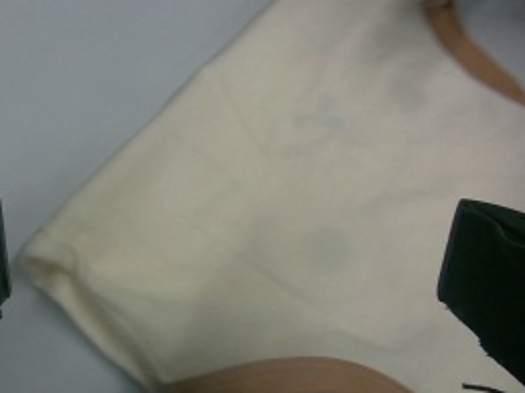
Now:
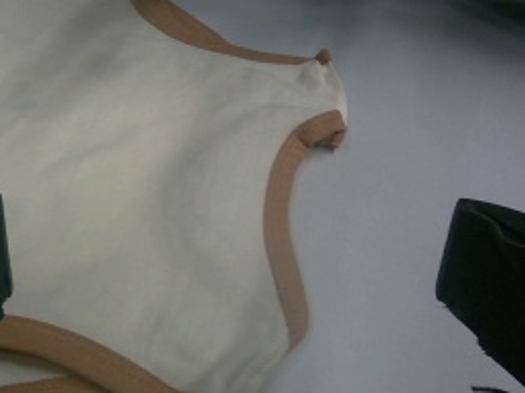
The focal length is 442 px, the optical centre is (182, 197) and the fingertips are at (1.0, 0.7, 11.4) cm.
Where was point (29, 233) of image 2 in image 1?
[360, 276]
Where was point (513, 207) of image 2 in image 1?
out of view
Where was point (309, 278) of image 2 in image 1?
out of view
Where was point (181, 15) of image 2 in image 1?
[483, 52]
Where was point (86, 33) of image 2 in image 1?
[386, 52]
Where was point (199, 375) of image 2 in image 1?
out of view
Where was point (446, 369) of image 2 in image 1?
out of view
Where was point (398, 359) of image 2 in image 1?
out of view
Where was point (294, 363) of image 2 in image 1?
out of view
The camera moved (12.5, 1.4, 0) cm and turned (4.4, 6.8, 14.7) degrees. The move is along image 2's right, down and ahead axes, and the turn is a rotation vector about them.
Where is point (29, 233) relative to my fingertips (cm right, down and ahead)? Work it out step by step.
In image 1: (360, 276)
Lens distortion: small
With the camera's turn undone = (360, 276) rotated by (-4.4, -6.8, -14.7) degrees = (322, 267)
Shift in x = 322 - 29 = 293 px
Pixels from centre = 322 - 182 = 140 px
Depth = (focal length * move right - pixels from centre * move ahead) / shift = (442 * 12.5 - 140 * 0) / 293 = (5525 - 0) / 293 = 5525 / 293 = 18.9 cm
Right of the camera = (x - centre x) * depth / focal length = (29 - 182) * 18.9 / 442 = -6.5 cm
Down from the camera = (y - centre y) * depth / focal length = (233 - 197) * 18.9 / 442 = 1.5 cm
Offset = (right, down, depth) - fingertips = (-6.5, 1.5, 18.9) - (1.0, 0.7, 11.4) = (-7.5, 0.8, 7.5) cm
Between the fingers? no
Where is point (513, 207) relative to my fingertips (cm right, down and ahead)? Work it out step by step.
In image 1: out of view, so can't triangulate
Depth ≈ 21.1 cm
Right of the camera ≈ 16.0 cm
Down from the camera ≈ 0.5 cm
Offset = (right, down, depth) - fingertips = (16.0, 0.5, 21.1) - (1.0, 0.7, 11.4) = (15.0, -0.2, 9.7) cm
Between the fingers? no
